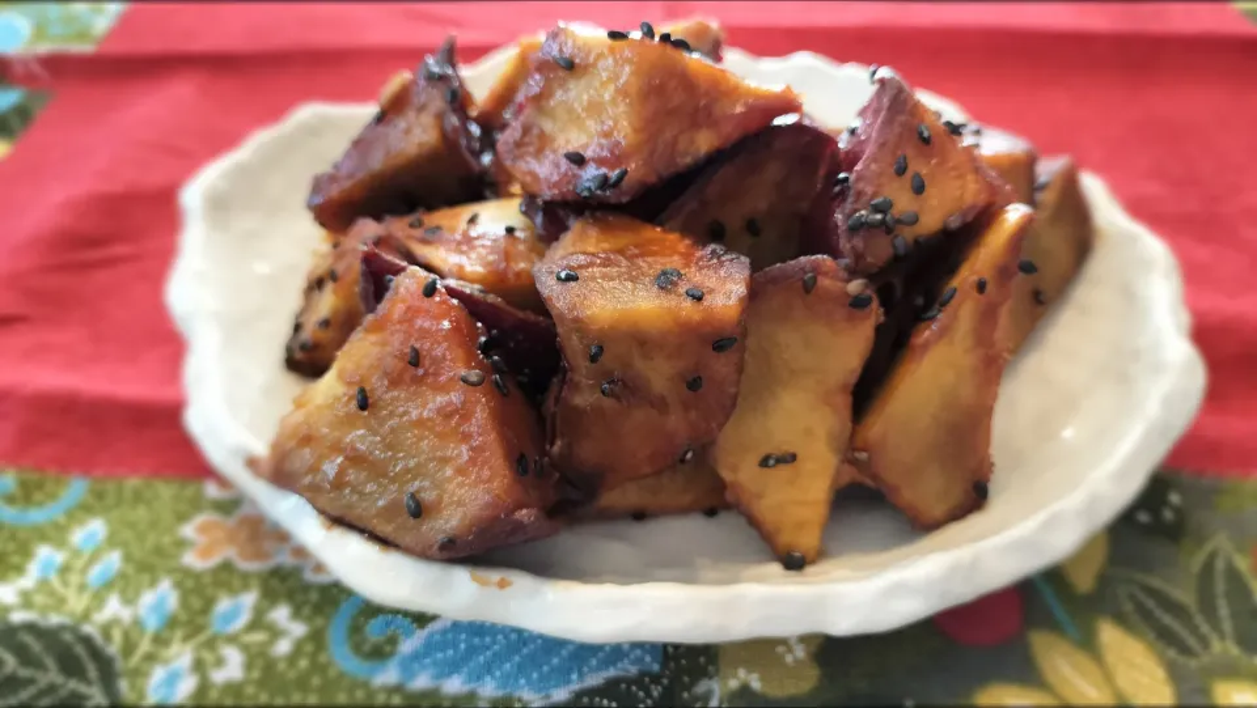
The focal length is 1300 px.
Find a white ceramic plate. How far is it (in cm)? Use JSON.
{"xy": [701, 560], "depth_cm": 17.7}
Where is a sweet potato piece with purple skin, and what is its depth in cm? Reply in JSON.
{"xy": [946, 388], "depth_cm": 17.5}
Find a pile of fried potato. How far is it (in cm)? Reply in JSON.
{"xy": [660, 302], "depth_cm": 16.2}
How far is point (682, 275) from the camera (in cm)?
16.5
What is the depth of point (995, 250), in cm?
17.3
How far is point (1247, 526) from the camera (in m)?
0.205
